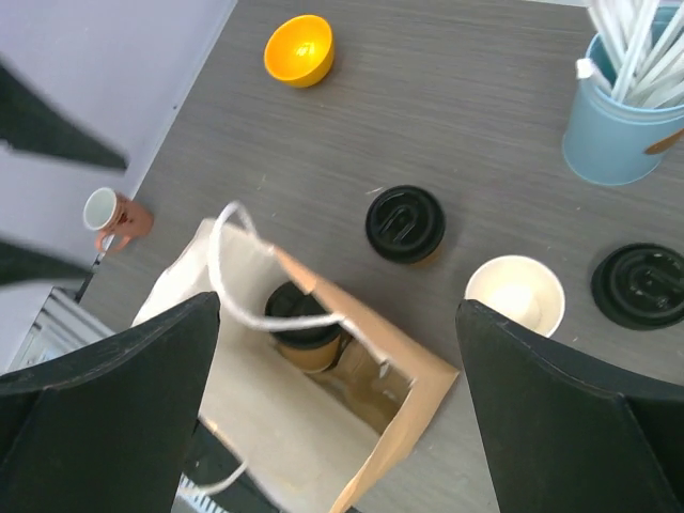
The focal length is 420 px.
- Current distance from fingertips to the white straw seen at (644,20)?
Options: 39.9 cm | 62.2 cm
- 39.9 cm
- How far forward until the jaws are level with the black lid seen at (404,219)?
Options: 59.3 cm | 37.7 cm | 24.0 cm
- 24.0 cm
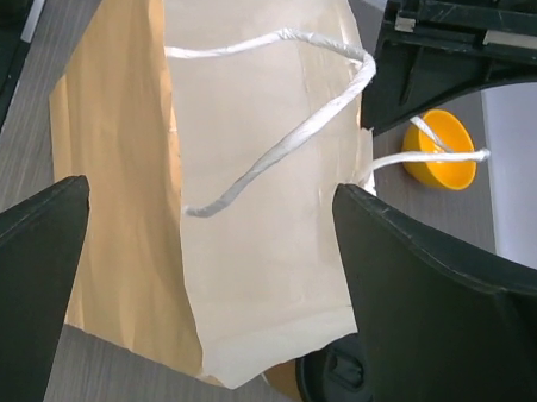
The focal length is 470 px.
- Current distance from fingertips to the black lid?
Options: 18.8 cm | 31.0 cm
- 31.0 cm
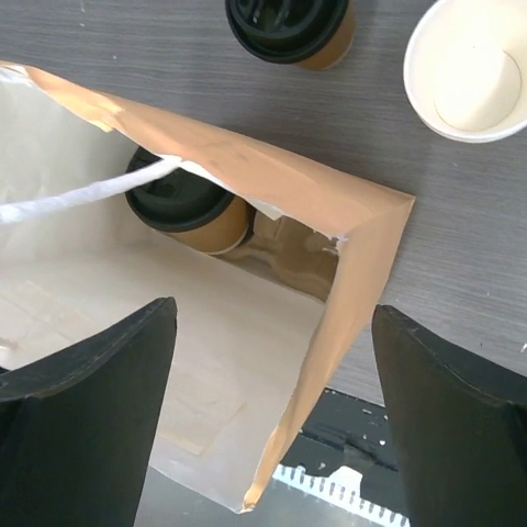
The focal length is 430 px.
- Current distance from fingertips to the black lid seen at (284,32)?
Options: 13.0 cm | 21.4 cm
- 21.4 cm
